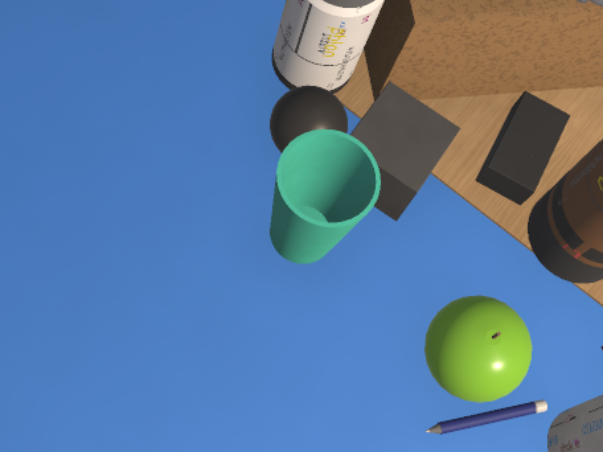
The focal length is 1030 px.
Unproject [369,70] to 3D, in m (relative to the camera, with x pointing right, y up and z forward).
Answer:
(0.053, 0.120, 0.793)

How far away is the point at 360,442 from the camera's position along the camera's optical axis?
0.704 m

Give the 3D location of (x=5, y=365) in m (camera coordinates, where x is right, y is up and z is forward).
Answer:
(-0.195, -0.092, 0.683)

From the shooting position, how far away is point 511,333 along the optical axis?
2.224 ft

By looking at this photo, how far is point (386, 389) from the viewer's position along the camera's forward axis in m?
0.719

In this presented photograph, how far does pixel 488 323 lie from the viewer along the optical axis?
67.7 cm

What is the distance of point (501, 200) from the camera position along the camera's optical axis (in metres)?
0.779

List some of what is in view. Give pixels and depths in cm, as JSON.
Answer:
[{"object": "block", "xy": [402, 144], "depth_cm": 71.3}, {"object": "ball", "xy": [306, 114], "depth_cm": 71.7}]

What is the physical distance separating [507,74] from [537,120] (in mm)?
42

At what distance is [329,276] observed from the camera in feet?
2.426

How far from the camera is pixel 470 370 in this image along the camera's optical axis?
0.672m

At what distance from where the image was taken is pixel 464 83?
2.562 ft
